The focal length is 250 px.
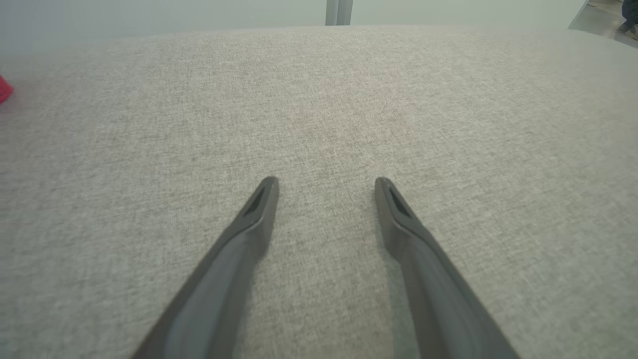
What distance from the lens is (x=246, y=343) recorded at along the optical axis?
6.7 cm

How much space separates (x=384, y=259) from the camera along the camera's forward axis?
84 mm

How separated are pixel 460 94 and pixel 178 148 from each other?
163mm

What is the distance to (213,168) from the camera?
0.337 feet

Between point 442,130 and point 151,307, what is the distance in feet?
0.47

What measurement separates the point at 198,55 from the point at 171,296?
0.15m

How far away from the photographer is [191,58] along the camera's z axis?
0.528 ft

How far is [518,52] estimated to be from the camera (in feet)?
0.68

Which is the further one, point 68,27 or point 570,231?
point 68,27

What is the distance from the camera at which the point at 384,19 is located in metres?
0.55

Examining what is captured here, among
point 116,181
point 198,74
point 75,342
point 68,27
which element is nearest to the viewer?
point 75,342

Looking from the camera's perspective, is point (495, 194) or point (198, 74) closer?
point (495, 194)

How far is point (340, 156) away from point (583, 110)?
7.00 inches

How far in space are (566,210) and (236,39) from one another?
22.3 centimetres

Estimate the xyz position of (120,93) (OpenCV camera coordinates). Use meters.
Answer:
(-0.109, -0.044, 0.131)

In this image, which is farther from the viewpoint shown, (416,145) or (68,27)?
(68,27)

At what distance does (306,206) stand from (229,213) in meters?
0.03

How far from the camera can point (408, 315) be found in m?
0.07

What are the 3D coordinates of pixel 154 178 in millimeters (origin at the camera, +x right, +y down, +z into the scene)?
(-66, 2, 97)

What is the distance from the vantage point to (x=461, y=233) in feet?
0.30

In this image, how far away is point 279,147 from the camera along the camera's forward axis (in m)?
0.11

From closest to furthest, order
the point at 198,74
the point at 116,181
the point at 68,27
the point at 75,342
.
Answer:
the point at 75,342
the point at 116,181
the point at 198,74
the point at 68,27

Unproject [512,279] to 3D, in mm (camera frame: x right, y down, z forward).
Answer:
(68, 37, 83)
